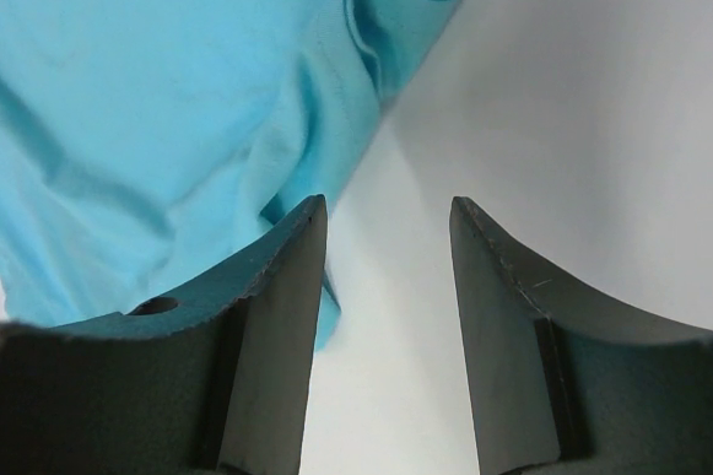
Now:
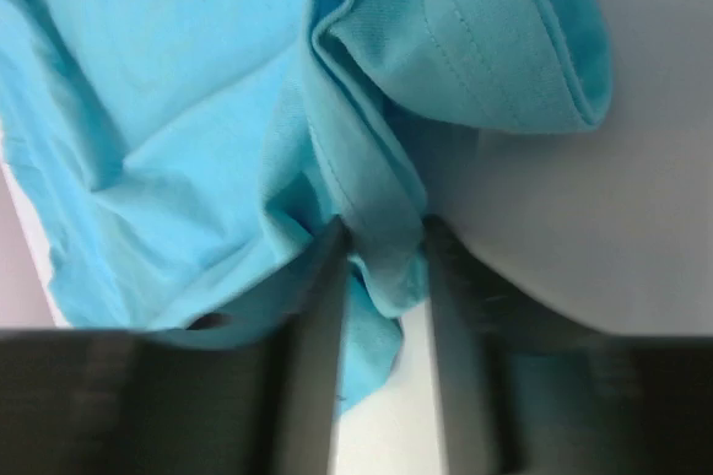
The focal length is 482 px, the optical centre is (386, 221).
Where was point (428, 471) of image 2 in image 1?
[370, 325]
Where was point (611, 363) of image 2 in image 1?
on the gripper
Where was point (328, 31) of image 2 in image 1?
moved
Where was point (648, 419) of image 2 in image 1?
on the gripper
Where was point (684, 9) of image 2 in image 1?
out of view
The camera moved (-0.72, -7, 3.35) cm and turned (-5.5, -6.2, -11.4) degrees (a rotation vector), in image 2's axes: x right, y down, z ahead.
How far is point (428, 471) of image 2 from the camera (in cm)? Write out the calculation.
Same point in image 1: (370, 325)
Lens distortion: small
Corrected for the turn = (370, 325) rotated by (5.5, 6.2, 11.4) degrees = (406, 278)
Shift in y = 278 - 471 = -193 px
Pixels from centre = 278 - 221 = 57 px
Depth = (focal length * move down - pixels from centre * move ahead) / shift = (482 * (-7) - 57 * 3.35) / (-193) = (-3374 - 190.95) / (-193) = -3564.95 / (-193) = 18.5 cm
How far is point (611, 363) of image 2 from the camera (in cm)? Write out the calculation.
Same point in image 1: it moves with the camera, so can't triangulate
Depth by eye ≈ 3.3 cm
